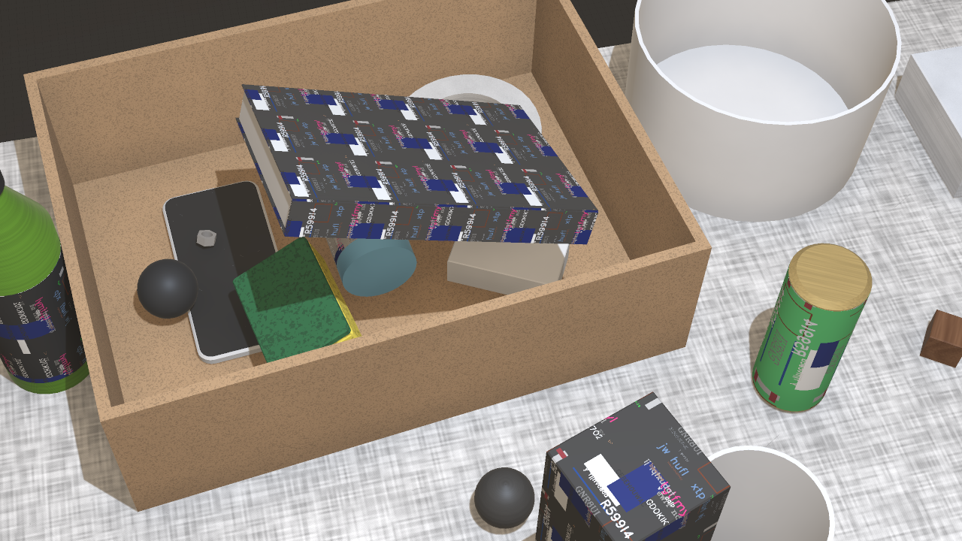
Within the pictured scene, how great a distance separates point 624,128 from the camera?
95.4cm

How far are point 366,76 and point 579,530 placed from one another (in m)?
0.492

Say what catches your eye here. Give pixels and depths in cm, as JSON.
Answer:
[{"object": "ball", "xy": [504, 497], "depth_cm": 86.0}, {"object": "block", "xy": [506, 264], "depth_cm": 98.0}]

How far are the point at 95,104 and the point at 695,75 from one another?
1.603ft

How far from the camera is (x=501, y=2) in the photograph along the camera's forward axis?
3.462 feet

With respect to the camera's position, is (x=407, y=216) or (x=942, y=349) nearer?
(x=407, y=216)

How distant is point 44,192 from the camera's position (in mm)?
1048

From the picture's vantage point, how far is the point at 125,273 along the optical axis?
1.000 meters

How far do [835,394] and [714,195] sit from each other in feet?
0.587

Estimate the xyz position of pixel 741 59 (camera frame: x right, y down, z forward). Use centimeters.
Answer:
(22.2, -18.0, 114.5)

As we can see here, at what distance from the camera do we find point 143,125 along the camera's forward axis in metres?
1.025

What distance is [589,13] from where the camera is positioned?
97.88 inches

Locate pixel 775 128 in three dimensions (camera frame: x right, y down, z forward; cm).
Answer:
(20.9, -10.1, 95.5)

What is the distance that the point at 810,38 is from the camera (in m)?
1.119

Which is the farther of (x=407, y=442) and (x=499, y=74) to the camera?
(x=499, y=74)

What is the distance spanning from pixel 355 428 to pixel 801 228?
0.388m

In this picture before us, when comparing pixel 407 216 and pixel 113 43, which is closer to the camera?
pixel 407 216

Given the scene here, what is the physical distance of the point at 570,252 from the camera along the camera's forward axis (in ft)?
3.348
